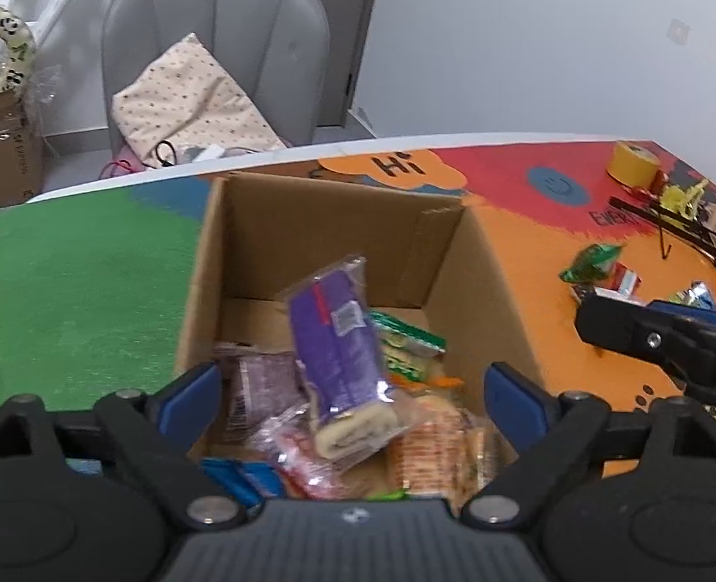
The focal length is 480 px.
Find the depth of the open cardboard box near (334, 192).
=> about 0.279 m
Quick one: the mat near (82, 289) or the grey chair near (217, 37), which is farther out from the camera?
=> the grey chair
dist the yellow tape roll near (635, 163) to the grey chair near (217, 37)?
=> about 0.833 m
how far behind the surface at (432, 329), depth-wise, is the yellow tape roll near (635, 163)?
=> about 0.285 m
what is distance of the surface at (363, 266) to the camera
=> about 0.295 m
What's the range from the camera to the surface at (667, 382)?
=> about 0.354 m
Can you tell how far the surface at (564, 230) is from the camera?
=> about 0.496 m
